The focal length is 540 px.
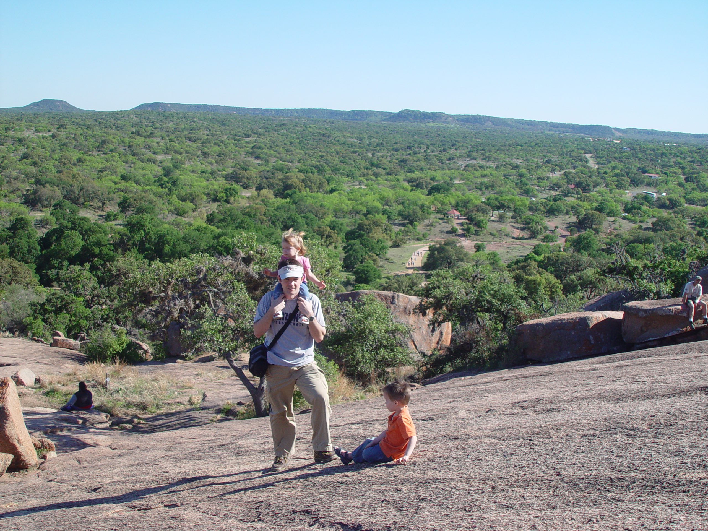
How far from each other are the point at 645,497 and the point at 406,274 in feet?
125

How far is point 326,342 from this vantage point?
13.7m

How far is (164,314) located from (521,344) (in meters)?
7.49

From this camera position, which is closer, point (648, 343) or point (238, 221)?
point (648, 343)

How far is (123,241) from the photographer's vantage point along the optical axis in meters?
41.5

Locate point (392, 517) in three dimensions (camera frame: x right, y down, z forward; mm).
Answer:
(228, 1506, 3221)

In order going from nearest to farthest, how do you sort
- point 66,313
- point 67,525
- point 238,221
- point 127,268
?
point 67,525, point 66,313, point 127,268, point 238,221

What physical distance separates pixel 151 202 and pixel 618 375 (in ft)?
191

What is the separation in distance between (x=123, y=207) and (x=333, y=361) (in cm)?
5158

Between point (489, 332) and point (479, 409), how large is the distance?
7771mm

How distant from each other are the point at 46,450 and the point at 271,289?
730cm

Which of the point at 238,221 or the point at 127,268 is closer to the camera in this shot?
the point at 127,268

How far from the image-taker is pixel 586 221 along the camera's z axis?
227ft

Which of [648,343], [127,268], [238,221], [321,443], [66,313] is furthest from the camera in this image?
[238,221]

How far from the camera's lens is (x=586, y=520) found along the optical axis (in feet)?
9.37

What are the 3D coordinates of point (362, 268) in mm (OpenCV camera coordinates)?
(655, 226, 41812)

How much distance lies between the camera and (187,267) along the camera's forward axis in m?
11.3

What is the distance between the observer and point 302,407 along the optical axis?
10.3 m

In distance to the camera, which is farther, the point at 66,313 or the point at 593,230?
the point at 593,230

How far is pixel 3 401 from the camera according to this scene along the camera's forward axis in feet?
19.1

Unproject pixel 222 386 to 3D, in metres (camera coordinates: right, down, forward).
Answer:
(-3.41, 3.13, 13.95)

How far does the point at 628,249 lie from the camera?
4475cm

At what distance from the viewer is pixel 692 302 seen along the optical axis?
9742 millimetres
